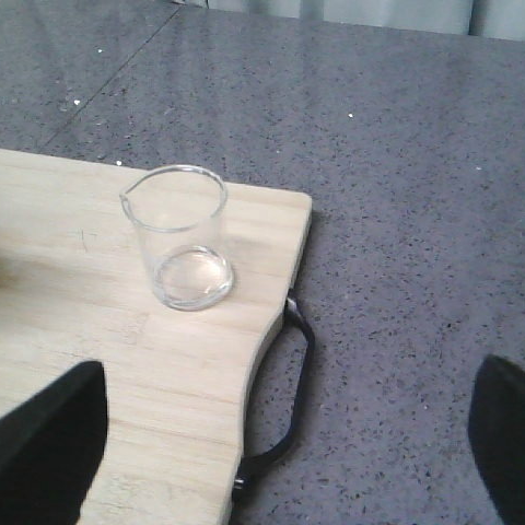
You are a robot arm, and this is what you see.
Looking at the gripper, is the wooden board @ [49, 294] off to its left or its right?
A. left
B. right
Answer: A.
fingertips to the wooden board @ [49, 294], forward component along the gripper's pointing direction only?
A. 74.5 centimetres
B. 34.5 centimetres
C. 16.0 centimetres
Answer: C.
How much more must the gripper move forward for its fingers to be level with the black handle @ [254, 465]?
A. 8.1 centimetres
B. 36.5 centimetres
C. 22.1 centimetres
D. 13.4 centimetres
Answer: A.
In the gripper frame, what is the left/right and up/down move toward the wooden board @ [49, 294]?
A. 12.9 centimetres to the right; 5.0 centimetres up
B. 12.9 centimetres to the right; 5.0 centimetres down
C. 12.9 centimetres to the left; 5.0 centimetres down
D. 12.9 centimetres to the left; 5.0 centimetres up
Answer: C.
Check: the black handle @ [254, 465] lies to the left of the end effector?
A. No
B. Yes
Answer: B.
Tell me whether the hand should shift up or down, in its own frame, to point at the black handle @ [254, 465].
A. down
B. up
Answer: A.
